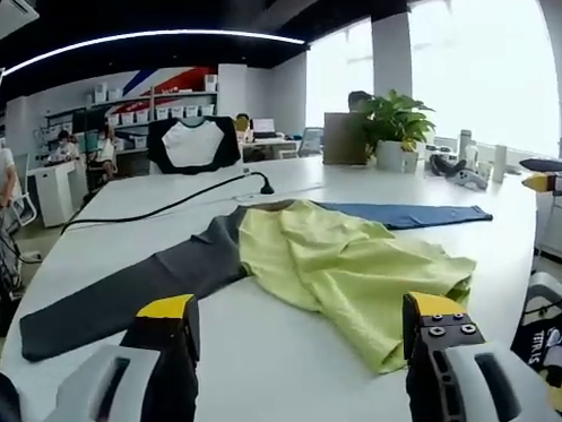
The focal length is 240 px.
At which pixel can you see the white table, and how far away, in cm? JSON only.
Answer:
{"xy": [273, 364], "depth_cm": 15.9}

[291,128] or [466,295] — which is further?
[291,128]

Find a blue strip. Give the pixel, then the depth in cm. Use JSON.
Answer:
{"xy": [414, 216], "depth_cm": 42.4}

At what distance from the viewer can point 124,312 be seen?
0.642ft

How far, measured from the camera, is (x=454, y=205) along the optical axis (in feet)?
1.577

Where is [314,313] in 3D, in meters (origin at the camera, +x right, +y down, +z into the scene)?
(0.031, 0.101, 0.214)

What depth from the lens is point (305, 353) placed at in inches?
6.63

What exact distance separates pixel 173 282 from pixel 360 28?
12.672 ft

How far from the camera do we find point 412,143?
89.4 cm

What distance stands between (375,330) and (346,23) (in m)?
4.063

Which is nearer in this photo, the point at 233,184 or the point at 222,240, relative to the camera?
the point at 222,240

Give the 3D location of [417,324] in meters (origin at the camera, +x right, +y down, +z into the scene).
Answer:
(0.058, 0.051, 0.082)

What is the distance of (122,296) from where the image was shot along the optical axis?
0.218 metres

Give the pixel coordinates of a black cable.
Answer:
[178,205]

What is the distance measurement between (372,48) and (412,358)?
3530 millimetres

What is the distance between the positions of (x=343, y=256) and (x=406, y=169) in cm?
82.9

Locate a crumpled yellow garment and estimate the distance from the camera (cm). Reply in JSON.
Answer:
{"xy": [346, 263], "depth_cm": 26.7}

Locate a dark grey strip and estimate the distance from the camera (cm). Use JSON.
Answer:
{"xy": [126, 291], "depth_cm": 23.0}

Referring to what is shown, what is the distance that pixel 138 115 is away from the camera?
3957 mm

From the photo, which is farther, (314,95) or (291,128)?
(291,128)

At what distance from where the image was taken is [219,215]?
440mm

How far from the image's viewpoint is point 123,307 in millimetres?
204
